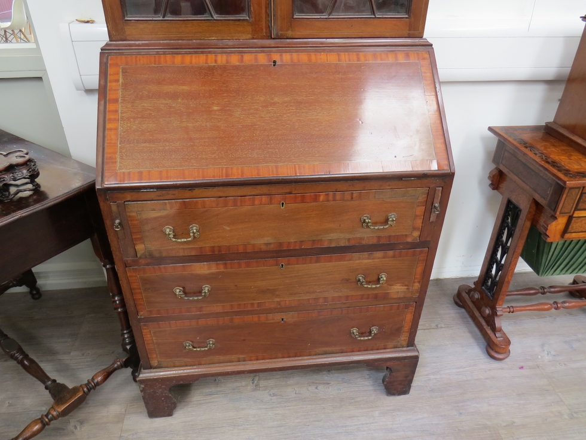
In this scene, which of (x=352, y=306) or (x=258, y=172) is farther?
(x=352, y=306)

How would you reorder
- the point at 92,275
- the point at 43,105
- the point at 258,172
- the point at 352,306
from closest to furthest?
the point at 258,172, the point at 352,306, the point at 43,105, the point at 92,275

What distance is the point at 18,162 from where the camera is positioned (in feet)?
3.78

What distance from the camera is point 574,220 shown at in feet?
4.68

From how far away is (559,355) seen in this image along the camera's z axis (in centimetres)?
186

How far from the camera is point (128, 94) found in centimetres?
113

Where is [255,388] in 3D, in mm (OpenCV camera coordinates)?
(-159, 705, 1703)

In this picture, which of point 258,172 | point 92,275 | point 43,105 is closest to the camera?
point 258,172

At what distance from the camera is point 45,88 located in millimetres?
1671

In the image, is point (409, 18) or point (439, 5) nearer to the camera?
point (409, 18)

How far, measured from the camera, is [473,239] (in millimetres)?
2199

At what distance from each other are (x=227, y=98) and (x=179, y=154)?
0.22m

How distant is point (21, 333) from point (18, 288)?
0.32 meters

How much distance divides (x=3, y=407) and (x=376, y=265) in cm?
155

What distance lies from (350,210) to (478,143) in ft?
3.50

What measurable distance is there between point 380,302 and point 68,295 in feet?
5.40

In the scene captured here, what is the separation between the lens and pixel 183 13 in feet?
3.87

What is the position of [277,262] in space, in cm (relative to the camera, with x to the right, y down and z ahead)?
(-5, 13, 127)

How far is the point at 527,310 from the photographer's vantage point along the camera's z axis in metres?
1.88

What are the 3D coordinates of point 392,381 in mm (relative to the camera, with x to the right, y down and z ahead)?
(398, 645, 1622)

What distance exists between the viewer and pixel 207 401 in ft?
5.40

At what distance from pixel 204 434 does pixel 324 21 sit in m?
1.50
